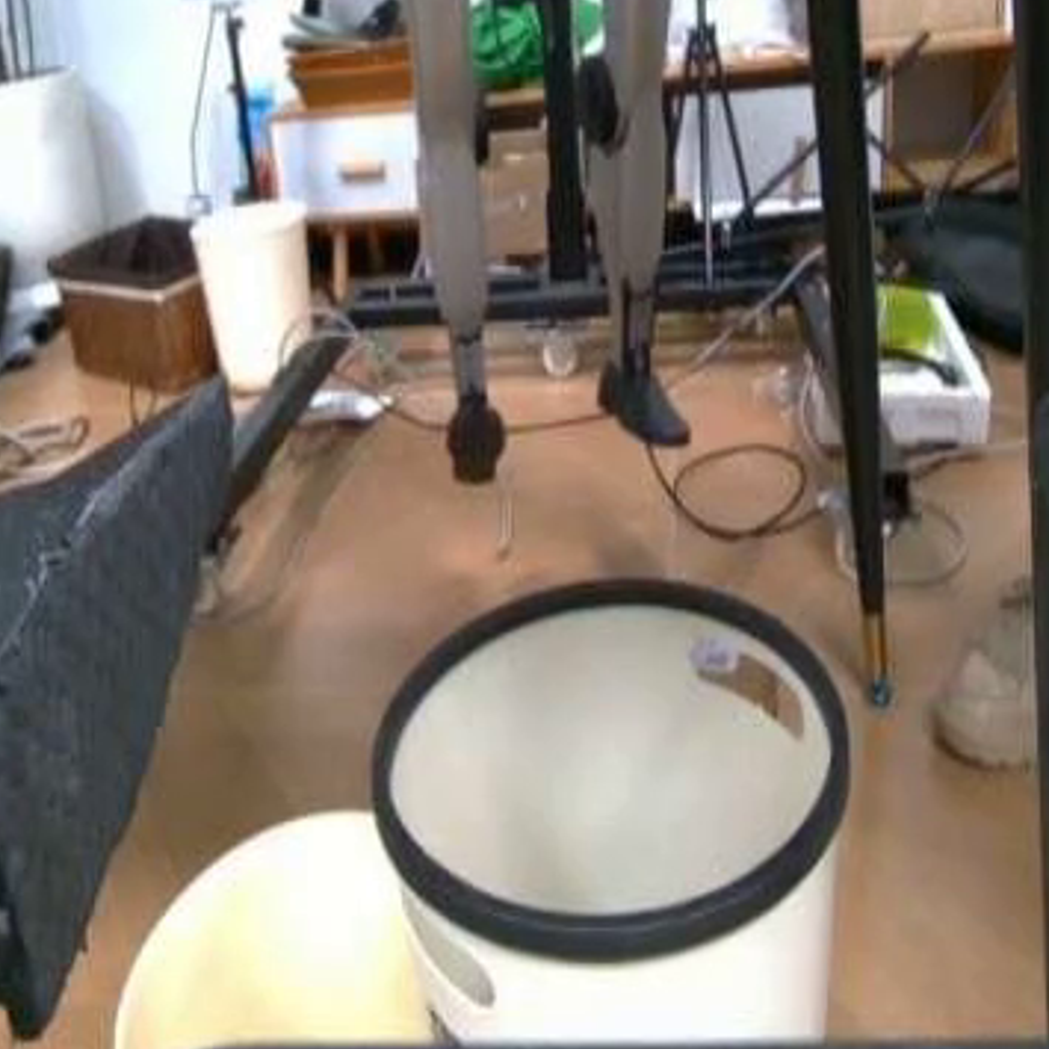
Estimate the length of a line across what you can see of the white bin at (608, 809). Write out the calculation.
Real size ≈ 21.2 cm
Opposite edges: (373, 809), (846, 809)
Size in pixels = 846 − 373 = 473 px
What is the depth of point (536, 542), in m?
1.561
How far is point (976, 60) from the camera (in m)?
2.197
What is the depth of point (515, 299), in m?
2.091
